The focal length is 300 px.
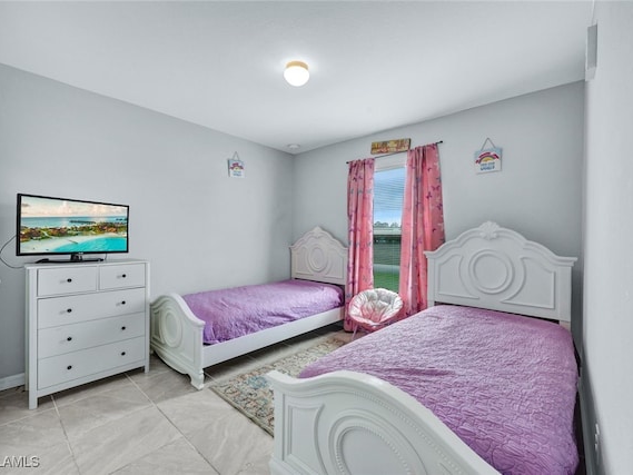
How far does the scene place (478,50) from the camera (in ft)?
6.70

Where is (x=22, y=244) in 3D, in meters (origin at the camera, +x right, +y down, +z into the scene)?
(-2.16, 0.05, 2.23)

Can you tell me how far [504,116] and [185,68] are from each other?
2790 millimetres

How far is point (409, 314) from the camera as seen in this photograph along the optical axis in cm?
329

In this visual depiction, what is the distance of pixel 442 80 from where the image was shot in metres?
2.44

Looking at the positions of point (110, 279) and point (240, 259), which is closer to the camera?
point (110, 279)

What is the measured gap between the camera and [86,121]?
272 centimetres

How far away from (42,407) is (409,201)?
3.59 meters

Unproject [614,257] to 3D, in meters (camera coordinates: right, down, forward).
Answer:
(0.94, 0.06, 0.94)

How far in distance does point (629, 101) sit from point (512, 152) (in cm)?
226

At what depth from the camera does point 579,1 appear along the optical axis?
1613mm

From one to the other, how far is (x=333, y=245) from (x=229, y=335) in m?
1.87

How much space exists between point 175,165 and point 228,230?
3.23 feet

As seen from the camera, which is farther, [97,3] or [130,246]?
[130,246]

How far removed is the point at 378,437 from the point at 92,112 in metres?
3.36

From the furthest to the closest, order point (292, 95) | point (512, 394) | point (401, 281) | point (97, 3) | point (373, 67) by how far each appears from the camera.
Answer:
point (401, 281), point (292, 95), point (373, 67), point (97, 3), point (512, 394)

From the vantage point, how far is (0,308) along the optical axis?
2331 mm

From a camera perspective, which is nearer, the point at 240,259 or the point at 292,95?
the point at 292,95

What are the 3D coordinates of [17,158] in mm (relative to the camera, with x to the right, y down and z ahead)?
(-2354, -621, 2385)

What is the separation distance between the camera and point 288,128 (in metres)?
3.55

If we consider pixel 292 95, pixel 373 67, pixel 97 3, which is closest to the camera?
pixel 97 3

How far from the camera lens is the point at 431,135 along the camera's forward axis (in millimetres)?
3251

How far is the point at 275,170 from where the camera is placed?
14.5 ft
